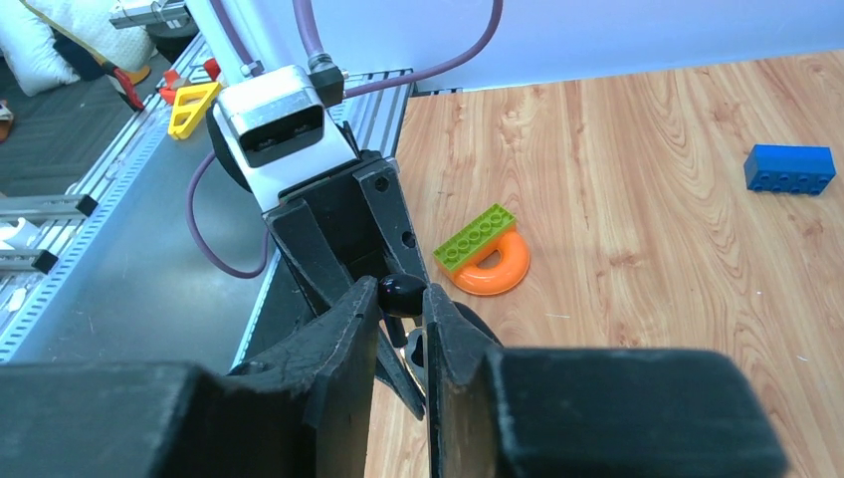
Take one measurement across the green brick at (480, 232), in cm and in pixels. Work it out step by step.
Real size ≈ 9.5 cm
Opposite edges: (441, 263), (508, 211)
Size in pixels = √((508 - 441)² + (263 - 211)²) = 85 px
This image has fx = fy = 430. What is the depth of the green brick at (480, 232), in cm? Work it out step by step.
Depth = focal length × real size / size in pixels = 430 × 9.5 / 85 = 48.1 cm
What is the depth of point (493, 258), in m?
0.482
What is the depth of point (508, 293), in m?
0.456
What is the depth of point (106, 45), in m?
1.417
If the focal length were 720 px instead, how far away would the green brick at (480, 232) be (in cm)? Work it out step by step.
Depth = focal length × real size / size in pixels = 720 × 9.5 / 85 = 80.5 cm
